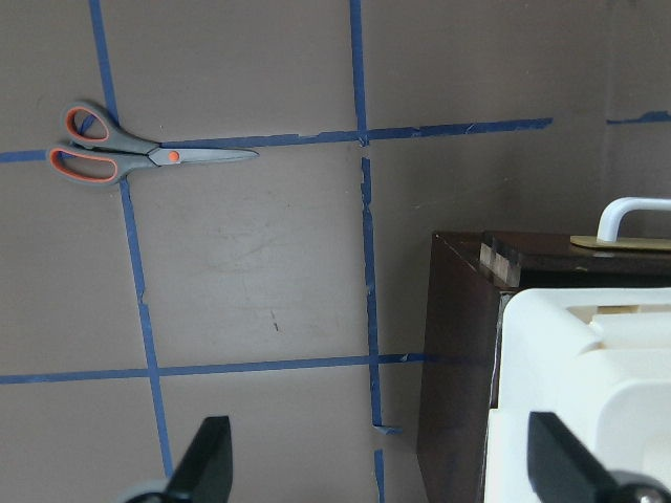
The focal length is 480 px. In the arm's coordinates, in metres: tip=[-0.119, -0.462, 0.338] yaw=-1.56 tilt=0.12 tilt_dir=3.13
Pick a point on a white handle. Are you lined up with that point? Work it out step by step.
White handle: at (621, 206)
Going straight down, the gripper lands at: (351, 234)
Error right in the picture: about 0.180 m
Error up in the picture: about 0.047 m
Picture right, in the arm's axes = (cos(yaw), sin(yaw)) = (cos(-1.56), sin(-1.56)) = (0.011, -1.000)
Picture up, in the arm's axes = (-sin(yaw), cos(yaw)) = (1.000, 0.011)
Move = error right * picture right + error up * picture up = 0.180 * (0.011, -1.000) + 0.047 * (1.000, 0.011) = (0.049, -0.179) m
New position = tip + move = (-0.119, -0.462) + (0.049, -0.179) = (-0.070, -0.641) m
Length of the move = sqrt(0.049^2 + (-0.179)^2) = 0.186 m
Lined up (within 0.02 m)? 0.186 >= 0.02, so no
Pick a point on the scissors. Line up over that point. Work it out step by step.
Scissors: at (117, 152)
Going straight down, the gripper lands at: (351, 234)
Error right in the picture: about -0.228 m
Error up in the picture: about 0.084 m
Picture right, in the arm's axes = (cos(yaw), sin(yaw)) = (cos(-1.56), sin(-1.56)) = (0.011, -1.000)
Picture up, in the arm's axes = (-sin(yaw), cos(yaw)) = (1.000, 0.011)
Move = error right * picture right + error up * picture up = -0.228 * (0.011, -1.000) + 0.084 * (1.000, 0.011) = (0.081, 0.229) m
New position = tip + move = (-0.119, -0.462) + (0.081, 0.229) = (-0.038, -0.233) m
Length of the move = sqrt(0.081^2 + 0.229^2) = 0.243 m
Lined up to begin with (within 0.02 m)? 0.243 >= 0.02, so no
